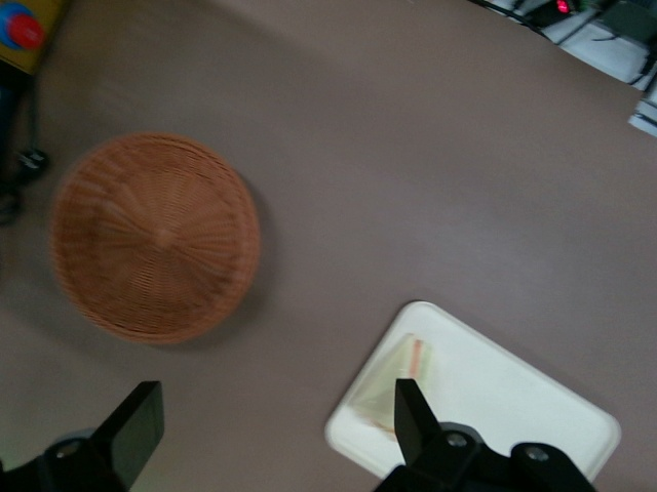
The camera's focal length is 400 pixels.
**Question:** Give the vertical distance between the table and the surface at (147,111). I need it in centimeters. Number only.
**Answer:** 0.0

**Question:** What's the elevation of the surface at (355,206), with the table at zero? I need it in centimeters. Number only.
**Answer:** 0.0

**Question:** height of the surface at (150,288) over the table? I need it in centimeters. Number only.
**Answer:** 1.7

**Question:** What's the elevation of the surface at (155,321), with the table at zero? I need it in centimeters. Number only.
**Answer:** 3.6

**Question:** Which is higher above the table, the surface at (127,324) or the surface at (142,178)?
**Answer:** surface at (127,324)

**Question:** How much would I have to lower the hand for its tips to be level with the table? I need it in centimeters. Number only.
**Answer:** 43.7

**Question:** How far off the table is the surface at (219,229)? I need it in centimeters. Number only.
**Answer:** 1.6

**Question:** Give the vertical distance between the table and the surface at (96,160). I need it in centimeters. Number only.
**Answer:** 5.4

